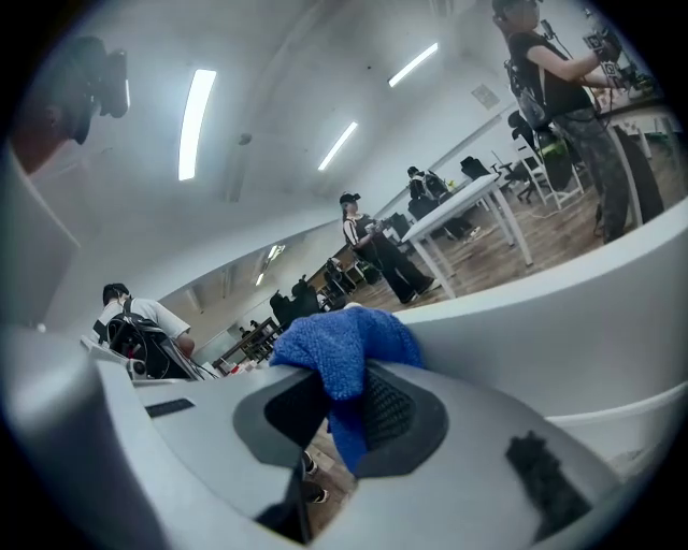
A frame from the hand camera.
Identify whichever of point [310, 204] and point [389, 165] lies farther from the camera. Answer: point [310, 204]
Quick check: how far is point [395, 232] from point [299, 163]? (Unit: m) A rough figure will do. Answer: approx. 3.1 m
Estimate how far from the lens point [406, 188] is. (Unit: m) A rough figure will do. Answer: approx. 3.8 m
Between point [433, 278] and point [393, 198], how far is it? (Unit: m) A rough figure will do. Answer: approx. 3.1 m
